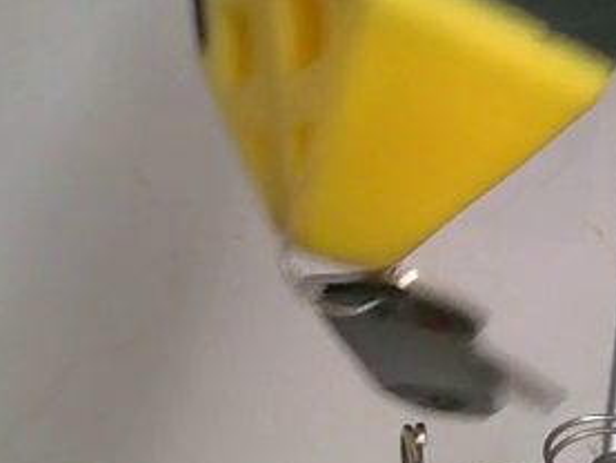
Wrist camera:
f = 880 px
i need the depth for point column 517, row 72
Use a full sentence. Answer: In this image, the depth of point column 517, row 72 is roughly 9.4 cm.
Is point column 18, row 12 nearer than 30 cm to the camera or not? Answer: No
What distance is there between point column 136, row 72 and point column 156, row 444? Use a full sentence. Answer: The distance separating point column 136, row 72 and point column 156, row 444 is roughly 23.3 cm.
